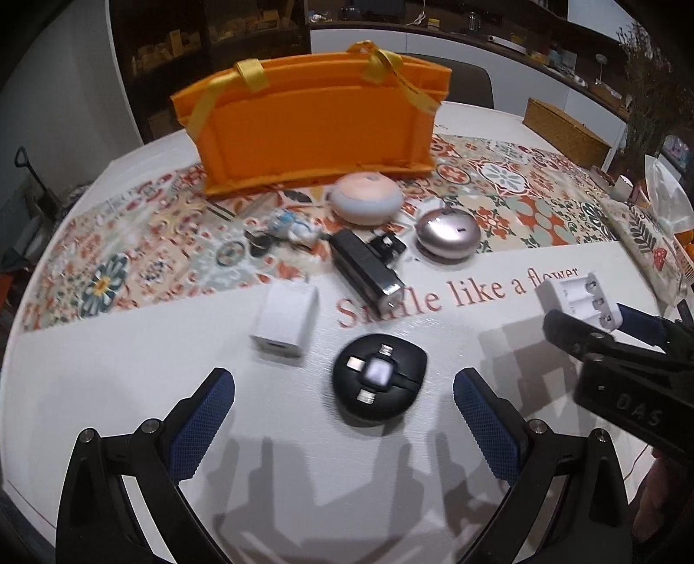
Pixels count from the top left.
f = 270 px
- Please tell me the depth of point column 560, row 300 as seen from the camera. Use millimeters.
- 116 mm, roughly.
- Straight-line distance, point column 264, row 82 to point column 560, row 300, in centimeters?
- I'd say 28.7 cm.
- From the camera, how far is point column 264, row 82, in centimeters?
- The camera is 17.9 cm from point column 264, row 82.
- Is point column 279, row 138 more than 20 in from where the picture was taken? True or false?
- False.
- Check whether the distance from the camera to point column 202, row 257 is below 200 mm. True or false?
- False.
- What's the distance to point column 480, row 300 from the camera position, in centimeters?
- Around 20.1 cm.
